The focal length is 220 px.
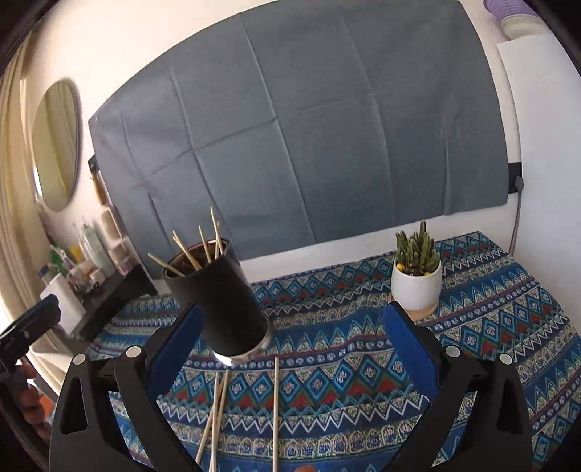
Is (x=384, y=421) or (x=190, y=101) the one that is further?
(x=190, y=101)

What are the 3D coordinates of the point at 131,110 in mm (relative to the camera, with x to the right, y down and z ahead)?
(-433, -355, 413)

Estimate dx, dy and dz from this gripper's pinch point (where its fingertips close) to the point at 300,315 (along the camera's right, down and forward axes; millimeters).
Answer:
(16, 86, 226)

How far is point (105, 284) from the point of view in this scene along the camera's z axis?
1.909 ft

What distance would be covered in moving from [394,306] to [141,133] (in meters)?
0.647

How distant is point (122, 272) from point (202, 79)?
63.9 centimetres

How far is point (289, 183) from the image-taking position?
1.556ft

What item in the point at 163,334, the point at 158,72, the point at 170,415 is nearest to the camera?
the point at 163,334

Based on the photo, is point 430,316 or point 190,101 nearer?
point 430,316

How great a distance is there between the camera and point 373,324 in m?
0.290

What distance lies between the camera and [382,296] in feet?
1.092

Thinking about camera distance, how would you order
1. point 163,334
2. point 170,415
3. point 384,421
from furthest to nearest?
point 170,415 > point 384,421 > point 163,334

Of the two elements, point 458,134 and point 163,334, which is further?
point 458,134

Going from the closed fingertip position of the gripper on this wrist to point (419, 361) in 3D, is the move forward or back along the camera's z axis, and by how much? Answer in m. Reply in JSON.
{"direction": "back", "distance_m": 0.062}

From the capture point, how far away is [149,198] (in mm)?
529

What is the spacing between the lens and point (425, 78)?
324mm

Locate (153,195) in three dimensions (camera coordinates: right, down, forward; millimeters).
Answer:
(-376, -127, 522)

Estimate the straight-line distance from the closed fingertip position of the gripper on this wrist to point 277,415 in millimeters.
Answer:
188

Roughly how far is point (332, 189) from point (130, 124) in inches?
22.31

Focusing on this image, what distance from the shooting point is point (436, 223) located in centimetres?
47.3

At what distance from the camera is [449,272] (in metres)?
0.319

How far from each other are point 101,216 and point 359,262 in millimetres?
800

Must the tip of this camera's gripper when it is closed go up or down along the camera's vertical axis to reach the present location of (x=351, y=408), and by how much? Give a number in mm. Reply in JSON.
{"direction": "down", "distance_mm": 147}

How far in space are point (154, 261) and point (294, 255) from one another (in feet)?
1.514

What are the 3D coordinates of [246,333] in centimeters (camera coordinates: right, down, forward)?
(-6.3, 13.1, 29.6)

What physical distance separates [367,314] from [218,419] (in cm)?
25.7

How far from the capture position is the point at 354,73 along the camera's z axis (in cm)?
34.9
